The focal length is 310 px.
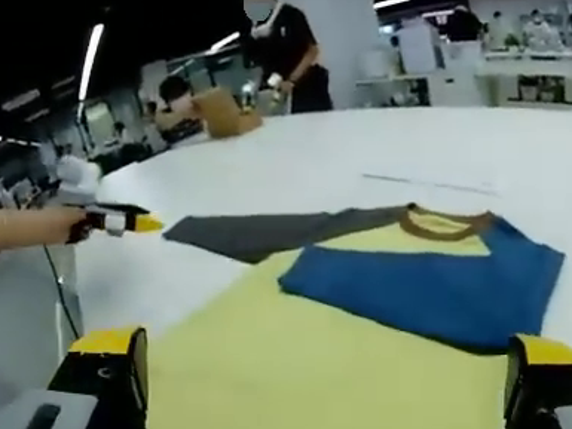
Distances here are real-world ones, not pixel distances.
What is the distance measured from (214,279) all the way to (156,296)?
0.306 feet

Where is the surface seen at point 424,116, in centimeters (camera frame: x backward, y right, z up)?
(-92.4, 44.9, 31.8)

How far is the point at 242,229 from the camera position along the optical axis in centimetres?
54.4

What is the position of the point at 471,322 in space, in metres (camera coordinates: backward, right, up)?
(-0.231, 0.159, -0.099)

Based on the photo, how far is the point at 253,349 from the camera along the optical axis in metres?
0.293

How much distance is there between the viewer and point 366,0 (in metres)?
2.819

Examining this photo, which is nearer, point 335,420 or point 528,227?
point 335,420

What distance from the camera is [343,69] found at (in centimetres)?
277.0

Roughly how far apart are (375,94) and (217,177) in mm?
2585

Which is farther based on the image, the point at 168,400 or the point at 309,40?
the point at 309,40

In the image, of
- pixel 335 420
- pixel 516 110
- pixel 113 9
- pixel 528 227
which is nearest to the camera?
pixel 335 420

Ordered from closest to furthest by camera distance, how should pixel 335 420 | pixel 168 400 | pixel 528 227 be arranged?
1. pixel 335 420
2. pixel 168 400
3. pixel 528 227

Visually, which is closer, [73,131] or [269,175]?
[269,175]

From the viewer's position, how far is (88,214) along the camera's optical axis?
416 millimetres

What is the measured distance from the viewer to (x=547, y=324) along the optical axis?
0.642 ft

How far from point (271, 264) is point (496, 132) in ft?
2.088

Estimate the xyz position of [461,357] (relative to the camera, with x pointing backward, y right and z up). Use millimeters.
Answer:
(-212, 140, -122)

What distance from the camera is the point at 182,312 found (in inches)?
14.80

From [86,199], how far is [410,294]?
1.502ft

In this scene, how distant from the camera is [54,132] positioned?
12.990 feet

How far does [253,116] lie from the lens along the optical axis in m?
1.444

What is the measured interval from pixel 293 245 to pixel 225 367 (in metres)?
0.212

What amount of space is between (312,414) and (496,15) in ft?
21.270
